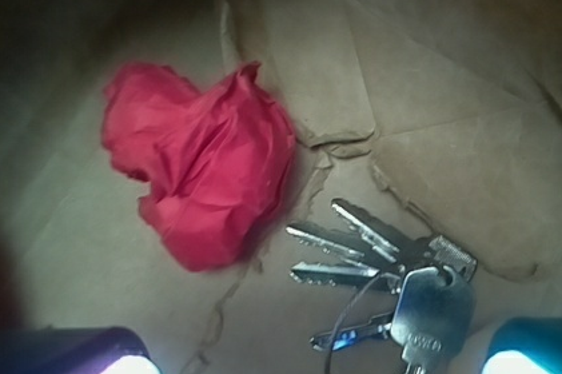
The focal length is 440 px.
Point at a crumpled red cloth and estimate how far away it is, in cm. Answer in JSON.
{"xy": [202, 164], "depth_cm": 10.3}
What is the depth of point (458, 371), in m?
0.136
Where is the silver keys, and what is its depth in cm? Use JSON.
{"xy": [431, 311], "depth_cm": 13.6}
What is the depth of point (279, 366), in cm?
13.5
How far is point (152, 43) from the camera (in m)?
0.145
